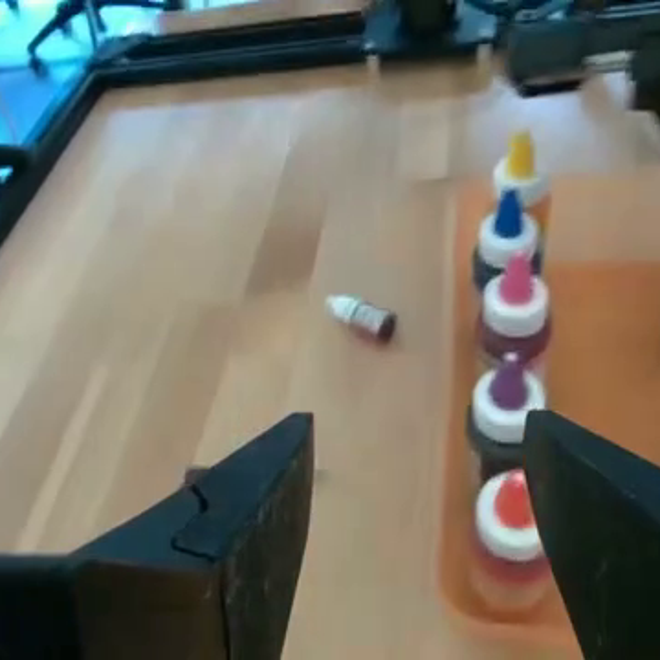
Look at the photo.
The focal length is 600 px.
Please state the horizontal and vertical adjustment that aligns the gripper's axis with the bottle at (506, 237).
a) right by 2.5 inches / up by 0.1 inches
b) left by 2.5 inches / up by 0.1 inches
a
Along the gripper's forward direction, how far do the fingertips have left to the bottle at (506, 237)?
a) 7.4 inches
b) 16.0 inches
a
